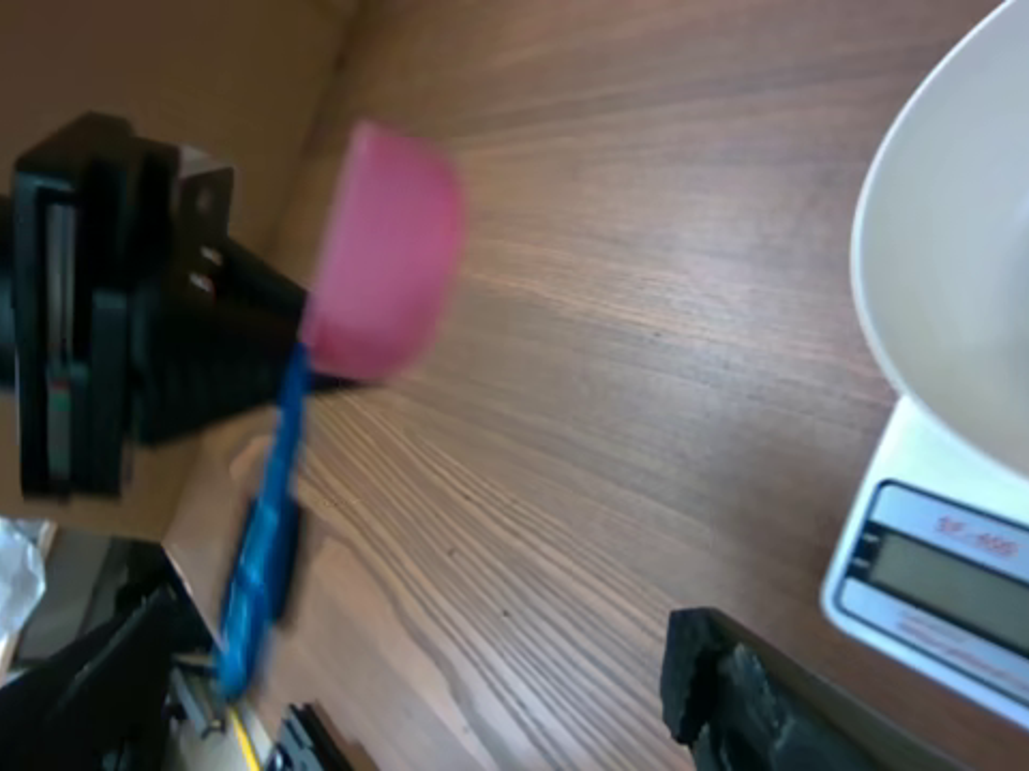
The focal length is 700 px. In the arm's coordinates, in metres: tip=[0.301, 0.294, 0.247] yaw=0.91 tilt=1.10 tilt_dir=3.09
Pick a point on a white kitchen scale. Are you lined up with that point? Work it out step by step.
White kitchen scale: pixel (972, 587)
Spot straight below the gripper: (936, 659)
Gap right in the image ≈ 0.016 m
Gap up in the image ≈ 0.023 m
Image right, in the arm's axes = (cos(yaw), sin(yaw)) = (cos(0.91), sin(0.91)) = (0.614, 0.790)
Image up, in the arm's axes = (-sin(yaw), cos(yaw)) = (-0.790, 0.614)
Move = gap right × image right + gap up × image up = 0.016 × (0.614, 0.790) + 0.023 × (-0.790, 0.614) = (-0.008, 0.027) m
New position = tip + move = (0.301, 0.294) + (-0.008, 0.027) = (0.293, 0.321) m
Length of the move = √((-0.008)² + 0.027²) = 0.028 m
Lined up (within 0.02 m)? 0.028 ≥ 0.02, so no
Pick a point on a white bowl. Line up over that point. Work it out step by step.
White bowl: pixel (985, 255)
Spot straight below the gripper: (936, 659)
Gap right in the image ≈ 0.053 m
Gap up in the image ≈ 0.126 m
Image right, in the arm's axes = (cos(yaw), sin(yaw)) = (cos(0.91), sin(0.91)) = (0.614, 0.790)
Image up, in the arm's axes = (-sin(yaw), cos(yaw)) = (-0.790, 0.614)
Move = gap right × image right + gap up × image up = 0.053 × (0.614, 0.790) + 0.126 × (-0.790, 0.614) = (-0.067, 0.119) m
New position = tip + move = (0.301, 0.294) + (-0.067, 0.119) = (0.234, 0.413) m
Length of the move = √((-0.067)² + 0.119²) = 0.137 m
Lined up to begin with (within 0.02 m)? 0.137 ≥ 0.02, so no
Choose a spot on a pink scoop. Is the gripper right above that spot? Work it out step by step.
Pink scoop: pixel (395, 232)
Spot straight below the gripper: (936, 659)
Gap right in the image ≈ -0.044 m
Gap up in the image ≈ 0.101 m
Image right, in the arm's axes = (cos(yaw), sin(yaw)) = (cos(0.91), sin(0.91)) = (0.614, 0.790)
Image up, in the arm's axes = (-sin(yaw), cos(yaw)) = (-0.790, 0.614)
Move = gap right × image right + gap up × image up = -0.044 × (0.614, 0.790) + 0.101 × (-0.790, 0.614) = (-0.107, 0.027) m
New position = tip + move = (0.301, 0.294) + (-0.107, 0.027) = (0.194, 0.321) m
Length of the move = √((-0.107)² + 0.027²) = 0.110 m
Lined up (within 0.02 m)? 0.110 ≥ 0.02, so no
